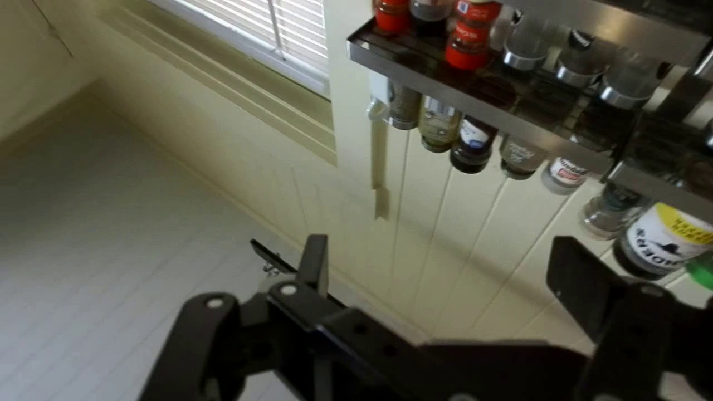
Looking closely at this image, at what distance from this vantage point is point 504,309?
882mm

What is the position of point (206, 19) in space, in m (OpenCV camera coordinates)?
(-0.359, -0.426, 0.954)

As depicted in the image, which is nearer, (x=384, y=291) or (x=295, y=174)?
(x=295, y=174)

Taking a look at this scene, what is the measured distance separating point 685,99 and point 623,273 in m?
0.270

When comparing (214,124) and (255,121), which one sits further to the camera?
(214,124)

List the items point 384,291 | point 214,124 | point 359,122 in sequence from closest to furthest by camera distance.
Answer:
point 359,122
point 214,124
point 384,291

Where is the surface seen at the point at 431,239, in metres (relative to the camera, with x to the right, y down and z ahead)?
(0.151, 0.080, 0.861)

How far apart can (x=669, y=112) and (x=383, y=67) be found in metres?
0.292

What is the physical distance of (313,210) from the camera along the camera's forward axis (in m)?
1.170

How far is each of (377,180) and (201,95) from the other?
0.547 m

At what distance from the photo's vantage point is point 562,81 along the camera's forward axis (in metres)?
0.398

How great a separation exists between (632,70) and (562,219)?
27.5cm

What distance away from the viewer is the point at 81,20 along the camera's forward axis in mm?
1245

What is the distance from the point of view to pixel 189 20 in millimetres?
1007

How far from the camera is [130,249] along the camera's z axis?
150.1 cm

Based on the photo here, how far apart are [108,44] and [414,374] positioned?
4.904 ft

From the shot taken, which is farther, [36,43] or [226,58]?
[36,43]

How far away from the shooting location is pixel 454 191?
693 millimetres

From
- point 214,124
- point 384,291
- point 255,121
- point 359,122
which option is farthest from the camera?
point 384,291

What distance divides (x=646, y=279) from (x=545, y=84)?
0.808 ft

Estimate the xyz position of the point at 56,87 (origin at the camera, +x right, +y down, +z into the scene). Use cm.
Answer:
(-117.9, -44.6, 158.9)

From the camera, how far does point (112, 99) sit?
1712 mm

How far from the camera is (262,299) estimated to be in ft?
0.380
